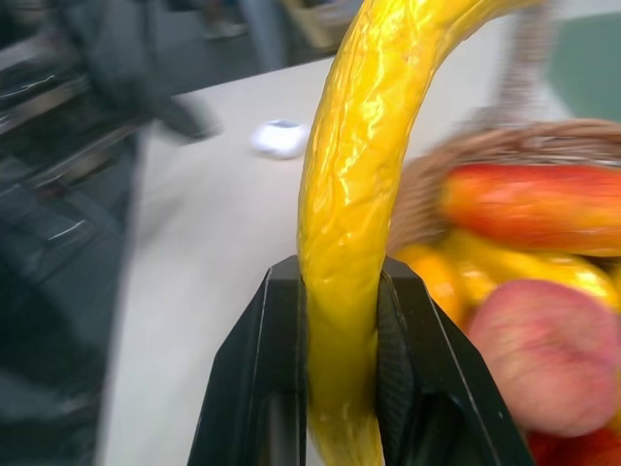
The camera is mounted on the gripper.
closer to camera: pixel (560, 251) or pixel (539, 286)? pixel (539, 286)
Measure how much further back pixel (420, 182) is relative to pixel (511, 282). 3.0cm
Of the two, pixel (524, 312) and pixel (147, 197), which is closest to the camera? pixel (524, 312)
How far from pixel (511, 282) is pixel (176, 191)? 33.3cm
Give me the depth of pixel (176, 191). 40.6cm
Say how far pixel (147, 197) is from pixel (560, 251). 37.3cm
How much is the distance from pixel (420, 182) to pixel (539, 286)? 7.6cm
